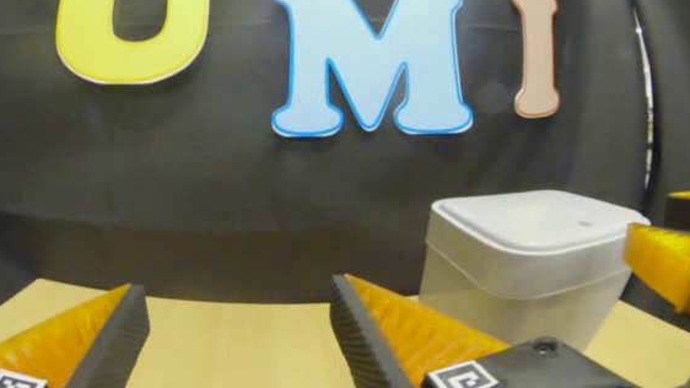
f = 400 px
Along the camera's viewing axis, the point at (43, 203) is 518 mm out.
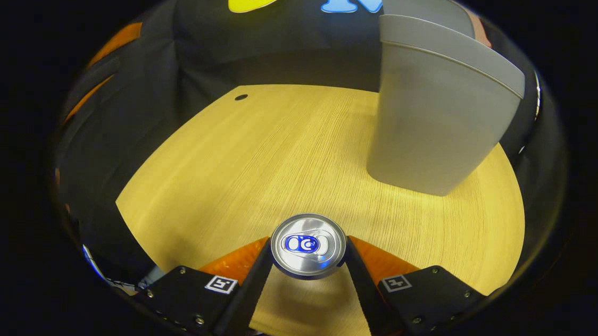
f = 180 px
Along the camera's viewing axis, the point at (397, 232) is 187 mm out.
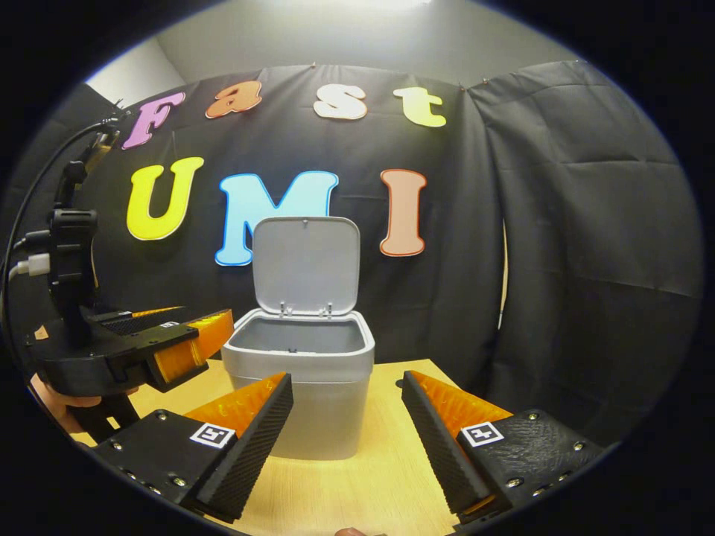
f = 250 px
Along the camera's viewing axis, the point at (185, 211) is 539 mm out.
